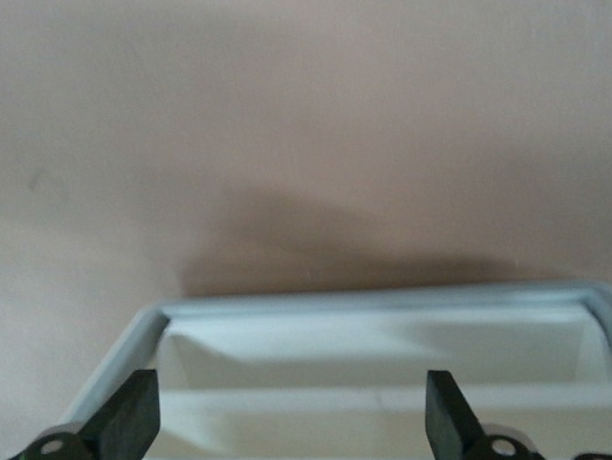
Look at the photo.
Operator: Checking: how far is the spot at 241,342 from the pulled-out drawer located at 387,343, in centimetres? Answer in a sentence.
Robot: The 3D distance between the spot at 241,342 and the pulled-out drawer located at 387,343 comes to 9.0cm.
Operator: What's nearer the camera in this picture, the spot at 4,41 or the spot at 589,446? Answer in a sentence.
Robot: In this photo, of the spot at 4,41 and the spot at 589,446, the one closer to the camera is the spot at 589,446.
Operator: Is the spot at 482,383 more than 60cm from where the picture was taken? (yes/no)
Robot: No.
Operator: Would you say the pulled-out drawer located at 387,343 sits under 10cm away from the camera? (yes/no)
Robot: No.
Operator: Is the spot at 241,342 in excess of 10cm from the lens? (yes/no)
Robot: Yes.
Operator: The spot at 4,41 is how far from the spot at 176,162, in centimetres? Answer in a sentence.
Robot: Taking depth into account, the spot at 176,162 and the spot at 4,41 are 11.0cm apart.
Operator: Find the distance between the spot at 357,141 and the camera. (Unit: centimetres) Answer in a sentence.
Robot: The camera sees the spot at 357,141 at a depth of 24.4cm.
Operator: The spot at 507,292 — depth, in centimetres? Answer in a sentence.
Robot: The distance from the camera to the spot at 507,292 is 25.9cm.
